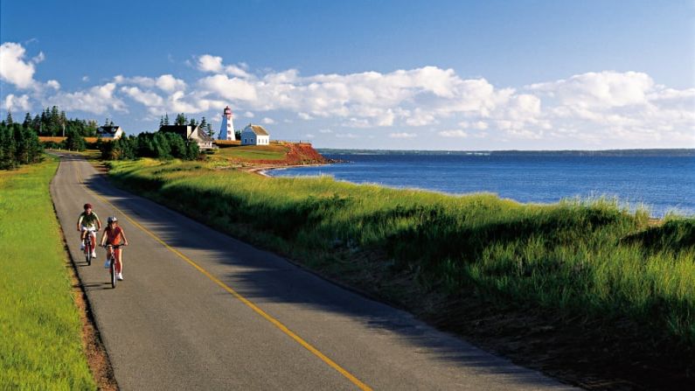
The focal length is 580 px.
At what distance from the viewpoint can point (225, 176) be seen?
52094mm

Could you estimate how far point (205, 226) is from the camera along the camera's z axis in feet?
102

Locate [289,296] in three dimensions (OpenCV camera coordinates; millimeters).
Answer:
(-1483, 2584, 15016)

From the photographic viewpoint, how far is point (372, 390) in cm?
859

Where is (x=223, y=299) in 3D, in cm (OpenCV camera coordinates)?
(-311, 260, 1462)

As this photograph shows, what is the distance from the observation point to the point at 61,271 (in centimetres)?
1769

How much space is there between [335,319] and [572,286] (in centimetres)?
497

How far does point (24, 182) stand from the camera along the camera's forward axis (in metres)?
69.6

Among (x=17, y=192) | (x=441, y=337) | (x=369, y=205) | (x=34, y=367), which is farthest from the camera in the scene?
(x=17, y=192)

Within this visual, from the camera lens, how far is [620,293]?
428 inches

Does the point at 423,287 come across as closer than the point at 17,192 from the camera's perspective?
Yes

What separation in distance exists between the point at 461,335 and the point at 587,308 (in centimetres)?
245

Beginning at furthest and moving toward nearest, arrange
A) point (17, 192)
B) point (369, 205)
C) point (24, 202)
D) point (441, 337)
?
point (17, 192), point (24, 202), point (369, 205), point (441, 337)

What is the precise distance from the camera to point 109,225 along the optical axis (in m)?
16.9

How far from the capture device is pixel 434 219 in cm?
1902

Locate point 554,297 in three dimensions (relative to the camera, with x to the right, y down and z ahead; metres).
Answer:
(4.16, 2.05, 11.72)

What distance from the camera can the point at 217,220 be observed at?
30.9m

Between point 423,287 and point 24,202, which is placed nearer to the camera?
point 423,287

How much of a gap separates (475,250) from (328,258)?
5913mm

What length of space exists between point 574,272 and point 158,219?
2694 centimetres

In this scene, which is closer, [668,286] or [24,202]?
[668,286]

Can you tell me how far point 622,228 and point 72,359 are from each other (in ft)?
43.2

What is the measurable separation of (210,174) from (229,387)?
162 ft
